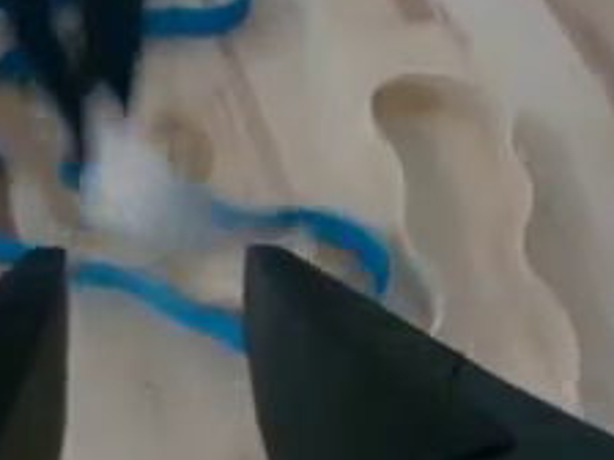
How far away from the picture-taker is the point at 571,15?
0.372m

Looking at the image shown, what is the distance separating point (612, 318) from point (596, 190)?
0.047 m

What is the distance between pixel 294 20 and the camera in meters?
0.352

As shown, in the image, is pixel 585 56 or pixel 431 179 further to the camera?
pixel 585 56

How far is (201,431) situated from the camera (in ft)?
0.883

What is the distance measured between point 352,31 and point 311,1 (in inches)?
0.85

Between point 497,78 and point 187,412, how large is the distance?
0.566ft

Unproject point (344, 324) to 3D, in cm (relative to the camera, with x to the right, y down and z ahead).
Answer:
(0.3, 0.9, 8.6)

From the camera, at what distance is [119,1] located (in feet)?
0.553

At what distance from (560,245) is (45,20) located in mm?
207

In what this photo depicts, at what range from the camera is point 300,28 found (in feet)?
1.148

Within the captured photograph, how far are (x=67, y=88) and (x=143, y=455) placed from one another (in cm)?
12.9

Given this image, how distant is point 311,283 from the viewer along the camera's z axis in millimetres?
97

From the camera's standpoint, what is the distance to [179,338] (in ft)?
0.923

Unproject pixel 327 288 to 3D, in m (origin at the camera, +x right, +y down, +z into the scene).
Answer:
(0.002, 0.006, 0.097)

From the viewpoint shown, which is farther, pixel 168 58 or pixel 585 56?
pixel 585 56

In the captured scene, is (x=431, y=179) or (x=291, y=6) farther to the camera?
(x=291, y=6)

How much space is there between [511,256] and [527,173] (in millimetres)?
31

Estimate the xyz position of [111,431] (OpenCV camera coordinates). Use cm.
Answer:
(-5.8, 6.0, 26.4)

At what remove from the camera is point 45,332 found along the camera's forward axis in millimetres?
79

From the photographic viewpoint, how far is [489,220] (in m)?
0.320
